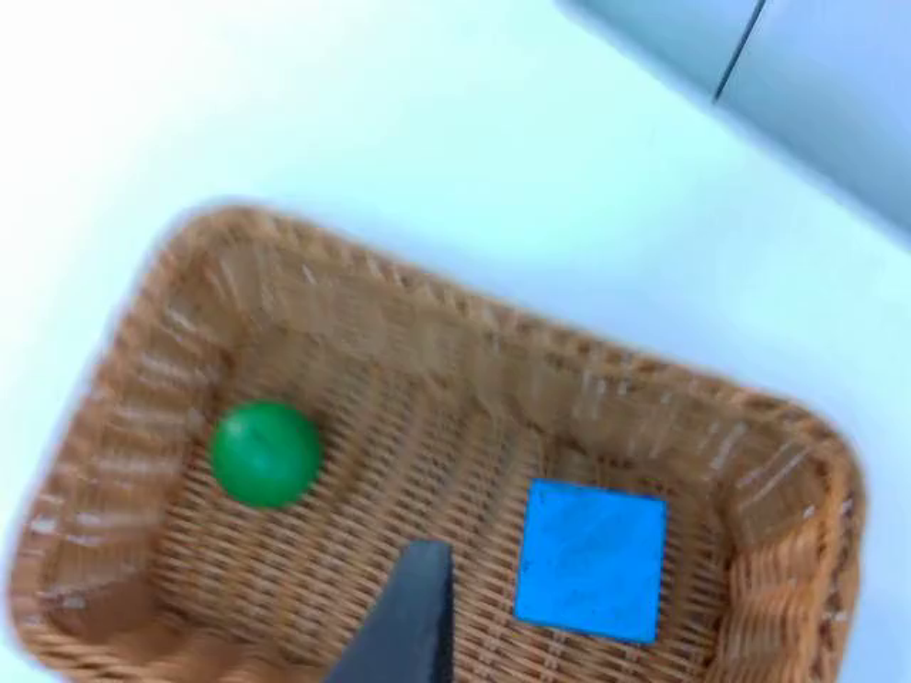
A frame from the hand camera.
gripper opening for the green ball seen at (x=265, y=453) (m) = 0.043
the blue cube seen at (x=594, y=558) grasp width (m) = 0.049
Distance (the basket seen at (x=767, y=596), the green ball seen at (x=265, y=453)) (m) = 0.200
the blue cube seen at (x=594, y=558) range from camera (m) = 0.303
